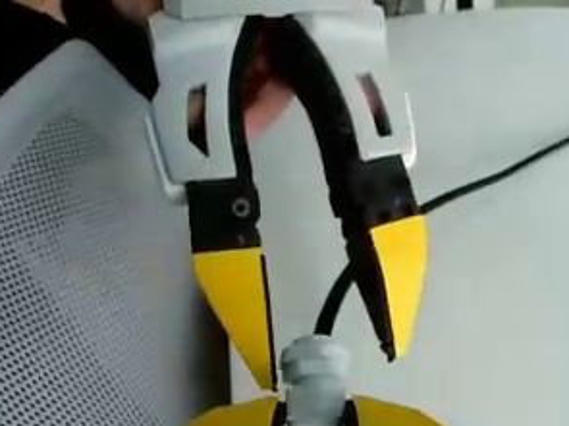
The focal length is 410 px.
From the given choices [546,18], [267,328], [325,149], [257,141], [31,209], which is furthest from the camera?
[546,18]

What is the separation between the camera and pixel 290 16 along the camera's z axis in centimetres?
13.8

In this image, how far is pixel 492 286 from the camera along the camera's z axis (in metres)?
0.214

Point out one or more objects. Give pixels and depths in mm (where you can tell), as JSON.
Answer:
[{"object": "cable", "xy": [496, 174]}, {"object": "gland", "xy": [317, 378], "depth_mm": 116}]

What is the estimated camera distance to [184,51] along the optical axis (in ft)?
0.423

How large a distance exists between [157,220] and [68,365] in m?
0.120

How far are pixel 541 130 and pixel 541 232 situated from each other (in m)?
0.120

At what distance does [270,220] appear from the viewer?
0.938 ft

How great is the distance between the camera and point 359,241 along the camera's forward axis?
133 millimetres

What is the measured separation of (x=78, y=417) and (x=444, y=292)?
0.210 metres

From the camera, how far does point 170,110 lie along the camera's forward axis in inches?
4.99

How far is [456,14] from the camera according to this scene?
49.0cm

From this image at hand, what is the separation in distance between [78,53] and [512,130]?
1.130 ft

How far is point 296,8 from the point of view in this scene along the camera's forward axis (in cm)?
13.0

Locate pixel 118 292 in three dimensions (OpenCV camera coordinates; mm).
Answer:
(-96, 46, 220)

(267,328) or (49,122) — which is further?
(49,122)

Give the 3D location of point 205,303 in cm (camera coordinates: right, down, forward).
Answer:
(-5.2, 6.0, 26.0)
